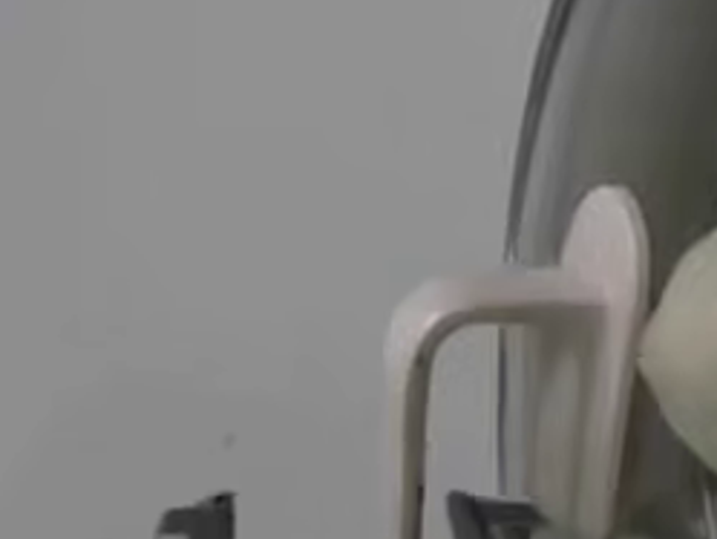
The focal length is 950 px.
**Find the depth of the point at x=35, y=142. (in inches) Round it. Just the number.**
19

**What's the depth of the point at x=289, y=407 in this frame (inches)? Round it. Just the number.**
20

**At what distance from the camera does the point at x=465, y=468 appear (inches)? Round it. Just the number.**
21

**Is the point at x=467, y=30 in excess of 9 in from the lens? Answer yes or no.**
Yes

**Checking: how far is the point at x=289, y=407 from the point at x=243, y=38 (inches)? Round it. Just the number.**
8

